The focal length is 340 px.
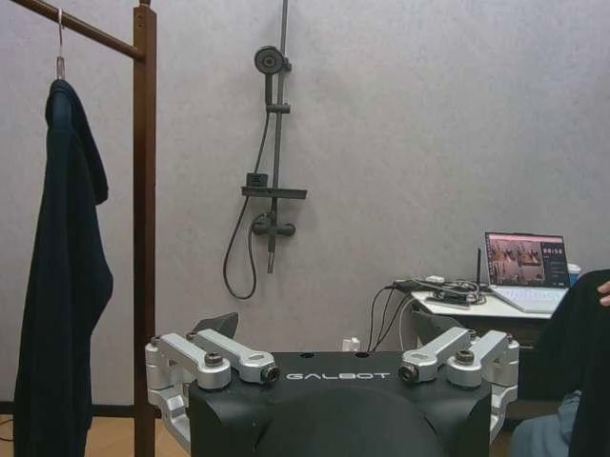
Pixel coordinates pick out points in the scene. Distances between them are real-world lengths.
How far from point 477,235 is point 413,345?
57.3cm

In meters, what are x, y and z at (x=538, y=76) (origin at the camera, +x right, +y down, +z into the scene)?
(1.074, -0.675, 1.450)

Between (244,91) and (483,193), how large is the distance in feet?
3.758

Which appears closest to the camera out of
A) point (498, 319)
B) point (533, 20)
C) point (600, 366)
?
point (600, 366)

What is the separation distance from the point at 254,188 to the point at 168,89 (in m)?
0.569

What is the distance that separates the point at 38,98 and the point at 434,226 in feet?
5.878

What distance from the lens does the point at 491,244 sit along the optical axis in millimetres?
1350

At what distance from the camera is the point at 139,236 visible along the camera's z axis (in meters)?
0.771

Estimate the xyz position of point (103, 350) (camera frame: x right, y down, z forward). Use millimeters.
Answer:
(-862, 546, 1487)

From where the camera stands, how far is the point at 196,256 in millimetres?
1474

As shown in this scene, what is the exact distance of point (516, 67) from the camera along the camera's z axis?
144.4cm

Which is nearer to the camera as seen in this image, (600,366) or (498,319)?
(600,366)

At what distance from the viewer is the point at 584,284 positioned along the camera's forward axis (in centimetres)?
62.3

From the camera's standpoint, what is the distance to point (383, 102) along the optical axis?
144.2 centimetres

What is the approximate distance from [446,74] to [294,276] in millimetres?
1104

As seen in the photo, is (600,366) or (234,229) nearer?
(600,366)

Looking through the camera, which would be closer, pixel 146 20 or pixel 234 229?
pixel 146 20

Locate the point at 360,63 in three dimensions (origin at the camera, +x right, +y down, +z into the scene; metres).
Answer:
(0.282, -0.715, 1.425)

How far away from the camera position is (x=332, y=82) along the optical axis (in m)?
1.431

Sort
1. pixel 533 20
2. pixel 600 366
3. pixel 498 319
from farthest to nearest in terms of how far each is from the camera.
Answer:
1. pixel 533 20
2. pixel 498 319
3. pixel 600 366

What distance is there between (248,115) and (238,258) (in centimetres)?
62.2

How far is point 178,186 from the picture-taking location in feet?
4.751

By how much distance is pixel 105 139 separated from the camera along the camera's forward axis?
1418mm
